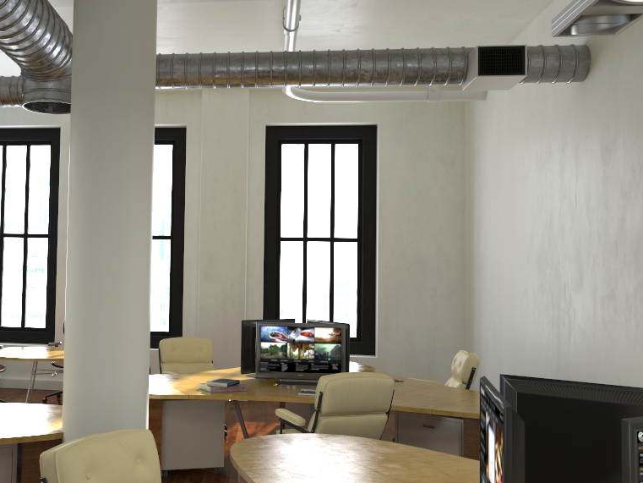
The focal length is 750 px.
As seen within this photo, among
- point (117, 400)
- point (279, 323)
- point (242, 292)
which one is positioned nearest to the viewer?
point (117, 400)

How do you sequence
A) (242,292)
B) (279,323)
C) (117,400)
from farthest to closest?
(242,292)
(279,323)
(117,400)

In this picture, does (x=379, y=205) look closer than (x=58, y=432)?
No

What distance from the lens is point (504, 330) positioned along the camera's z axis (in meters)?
9.25

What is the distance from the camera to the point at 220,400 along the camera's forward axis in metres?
6.39

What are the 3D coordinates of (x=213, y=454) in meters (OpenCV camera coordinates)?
(-0.91, 1.82, 6.33)

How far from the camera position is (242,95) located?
10718 mm

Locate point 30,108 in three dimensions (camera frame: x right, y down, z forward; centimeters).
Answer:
(-252, -118, 624)

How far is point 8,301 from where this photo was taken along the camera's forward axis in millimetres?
15903

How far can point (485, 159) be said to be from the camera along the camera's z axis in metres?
10.1

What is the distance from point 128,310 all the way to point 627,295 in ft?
13.0

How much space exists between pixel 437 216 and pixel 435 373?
2180 mm

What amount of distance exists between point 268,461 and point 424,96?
7.03 metres

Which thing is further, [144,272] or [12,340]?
[12,340]

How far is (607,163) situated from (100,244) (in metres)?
4.36

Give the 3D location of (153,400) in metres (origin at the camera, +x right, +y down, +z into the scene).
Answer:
(-1.36, 1.30, 5.99)

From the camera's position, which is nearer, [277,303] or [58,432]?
[58,432]

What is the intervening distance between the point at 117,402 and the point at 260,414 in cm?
549

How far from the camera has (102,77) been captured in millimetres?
4221

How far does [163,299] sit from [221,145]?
24.9 ft

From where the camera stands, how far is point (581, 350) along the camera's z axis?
23.3 feet

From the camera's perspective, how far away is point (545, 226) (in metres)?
8.01

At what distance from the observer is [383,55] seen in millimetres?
6928
